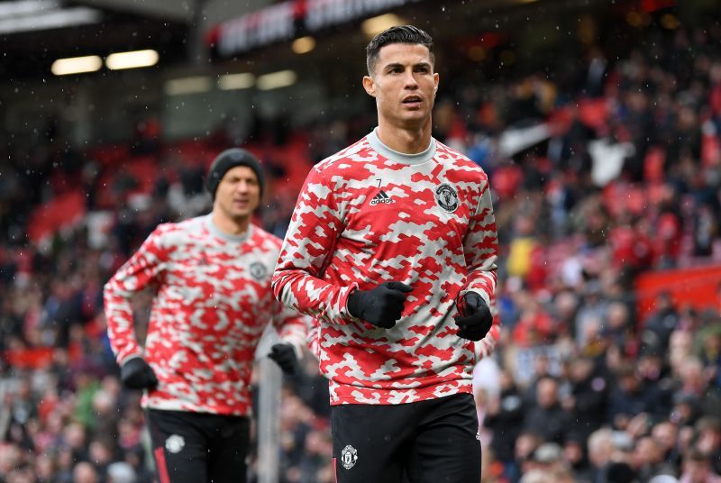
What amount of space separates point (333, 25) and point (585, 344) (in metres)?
29.6

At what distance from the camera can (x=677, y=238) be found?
1123 inches

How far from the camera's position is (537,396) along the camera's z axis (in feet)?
74.9

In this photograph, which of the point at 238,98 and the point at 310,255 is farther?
the point at 238,98

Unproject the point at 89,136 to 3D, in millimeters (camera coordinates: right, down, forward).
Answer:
(-7520, -2916, 71500)

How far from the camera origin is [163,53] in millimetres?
64875

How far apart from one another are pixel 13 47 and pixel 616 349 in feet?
161

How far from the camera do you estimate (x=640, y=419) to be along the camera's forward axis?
20250mm

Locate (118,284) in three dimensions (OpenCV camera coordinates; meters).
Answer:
(-1.36, 0.24, 14.45)

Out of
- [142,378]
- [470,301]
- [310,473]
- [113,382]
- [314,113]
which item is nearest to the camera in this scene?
[470,301]

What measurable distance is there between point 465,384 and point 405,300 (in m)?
0.80

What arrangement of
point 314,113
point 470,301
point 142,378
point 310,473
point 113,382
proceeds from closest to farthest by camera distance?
point 470,301
point 142,378
point 310,473
point 113,382
point 314,113

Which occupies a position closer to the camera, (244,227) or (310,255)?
(310,255)

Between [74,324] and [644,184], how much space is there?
48.3 ft

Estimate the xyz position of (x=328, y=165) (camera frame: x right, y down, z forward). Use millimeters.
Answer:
(-127, -303, 10234)

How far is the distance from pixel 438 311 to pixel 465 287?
0.26 meters

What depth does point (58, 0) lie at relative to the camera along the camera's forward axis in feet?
199

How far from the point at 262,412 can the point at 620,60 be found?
2390 centimetres

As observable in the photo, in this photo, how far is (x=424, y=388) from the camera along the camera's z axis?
10000mm

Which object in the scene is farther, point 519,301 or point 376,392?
point 519,301

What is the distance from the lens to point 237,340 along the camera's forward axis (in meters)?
14.1

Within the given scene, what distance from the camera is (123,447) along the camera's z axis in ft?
92.9

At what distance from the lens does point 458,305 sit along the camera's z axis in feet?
32.7
